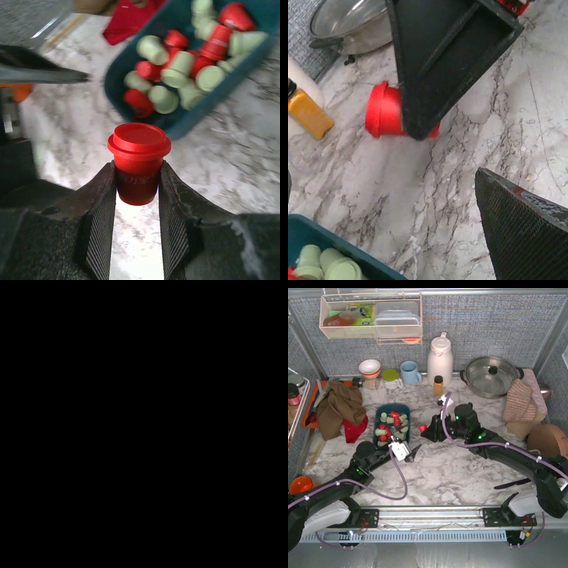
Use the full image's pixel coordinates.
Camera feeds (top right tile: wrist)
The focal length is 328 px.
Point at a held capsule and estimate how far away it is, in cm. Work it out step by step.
Pixel: (383, 110)
Opposite edges: (377, 85), (386, 134)
Apparent size = √((386 - 377)² + (134 - 85)²) = 50 px
Physical size ≈ 2.9 cm
Distance = focal length · physical size / apparent size = 328 · 2.9 / 50 = 19.0 cm
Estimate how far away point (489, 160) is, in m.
0.362
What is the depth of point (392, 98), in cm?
18.7
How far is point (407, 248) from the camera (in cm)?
34.7
